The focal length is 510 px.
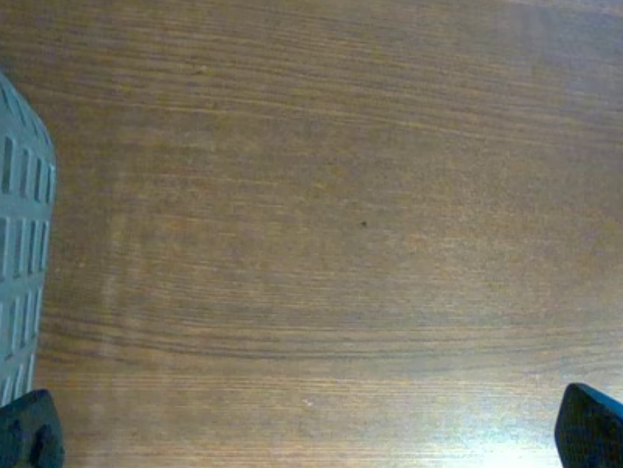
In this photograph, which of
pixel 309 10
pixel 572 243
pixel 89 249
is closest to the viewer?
pixel 89 249

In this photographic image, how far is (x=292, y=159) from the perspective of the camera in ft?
1.138

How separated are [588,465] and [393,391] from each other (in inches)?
11.05

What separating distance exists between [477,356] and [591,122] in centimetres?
19.8

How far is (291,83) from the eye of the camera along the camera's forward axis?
0.348m

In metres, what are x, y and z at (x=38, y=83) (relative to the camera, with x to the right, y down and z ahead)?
(-0.176, -0.097, 0.324)

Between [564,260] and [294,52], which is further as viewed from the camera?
[564,260]

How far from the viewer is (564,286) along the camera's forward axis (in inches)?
14.78

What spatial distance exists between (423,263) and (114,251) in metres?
0.211

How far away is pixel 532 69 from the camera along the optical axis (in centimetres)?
37.5

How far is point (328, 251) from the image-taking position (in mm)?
349

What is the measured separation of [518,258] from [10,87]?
333 millimetres

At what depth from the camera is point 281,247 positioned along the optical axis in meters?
0.344

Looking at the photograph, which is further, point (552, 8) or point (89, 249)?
point (552, 8)

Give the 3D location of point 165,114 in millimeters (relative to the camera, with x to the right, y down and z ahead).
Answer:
(-97, -79, 335)

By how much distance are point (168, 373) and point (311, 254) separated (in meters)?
0.124

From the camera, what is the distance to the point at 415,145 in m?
0.360

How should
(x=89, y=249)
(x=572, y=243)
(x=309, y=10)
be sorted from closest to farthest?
(x=89, y=249)
(x=309, y=10)
(x=572, y=243)

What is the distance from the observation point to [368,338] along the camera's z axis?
0.352 m

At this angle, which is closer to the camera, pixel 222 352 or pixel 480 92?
pixel 222 352

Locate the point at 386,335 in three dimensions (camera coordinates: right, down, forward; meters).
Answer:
(0.052, 0.071, 0.354)

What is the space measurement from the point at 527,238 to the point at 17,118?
1.084ft

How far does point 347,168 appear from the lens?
0.353 m
